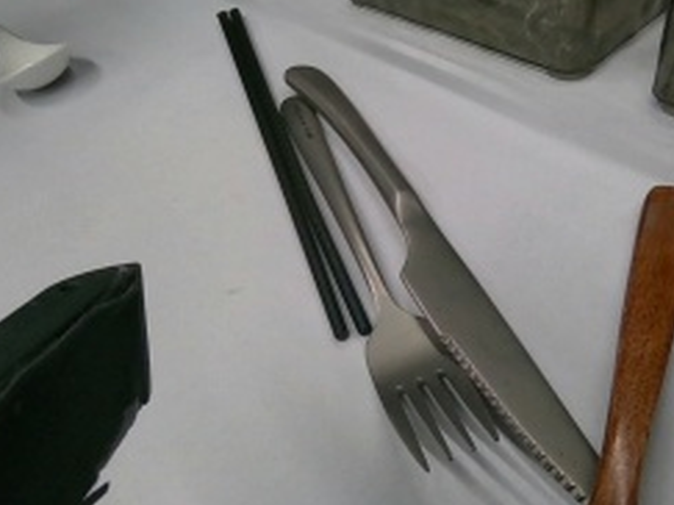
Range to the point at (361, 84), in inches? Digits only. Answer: 10.5
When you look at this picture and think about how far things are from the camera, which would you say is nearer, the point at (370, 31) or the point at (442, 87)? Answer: point at (442, 87)
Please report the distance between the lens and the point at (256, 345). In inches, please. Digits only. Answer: 7.4
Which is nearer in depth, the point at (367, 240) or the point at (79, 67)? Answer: point at (367, 240)
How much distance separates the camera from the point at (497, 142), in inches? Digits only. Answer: 8.7
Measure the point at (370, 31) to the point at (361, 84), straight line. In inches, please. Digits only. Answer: 1.8
